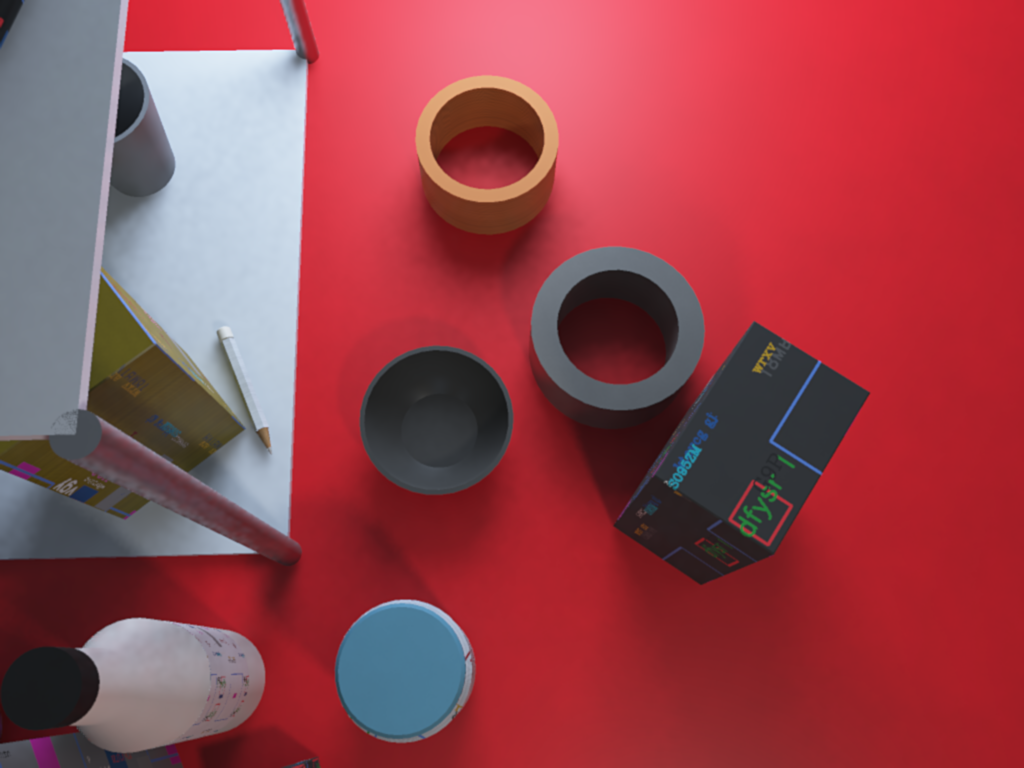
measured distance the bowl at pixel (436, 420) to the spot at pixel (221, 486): 5.6 inches
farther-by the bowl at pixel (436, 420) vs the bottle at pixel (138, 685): 8.3 inches
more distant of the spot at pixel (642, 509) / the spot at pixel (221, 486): the spot at pixel (221, 486)
